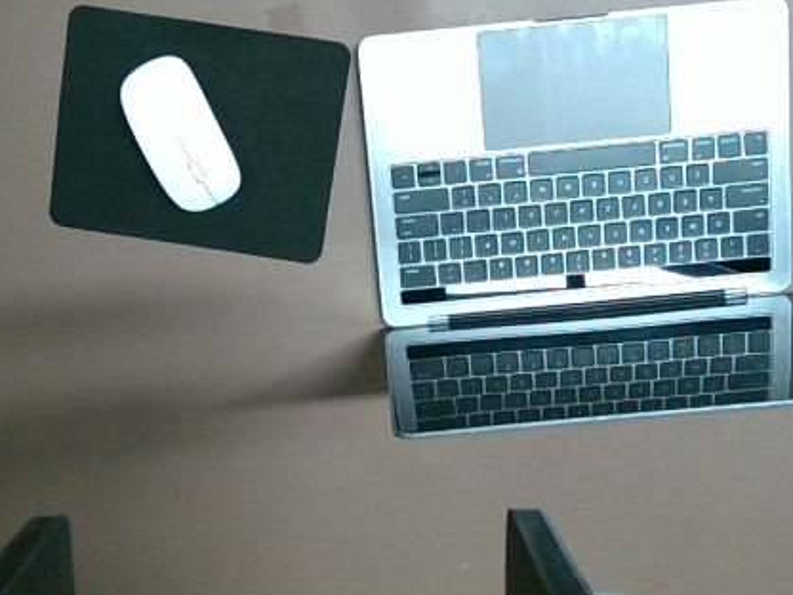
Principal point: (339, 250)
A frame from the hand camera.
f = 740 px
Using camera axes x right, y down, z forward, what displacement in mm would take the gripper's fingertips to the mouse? (-111, -162, 353)
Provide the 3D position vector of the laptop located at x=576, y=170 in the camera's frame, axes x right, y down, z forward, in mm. (171, -58, 531)
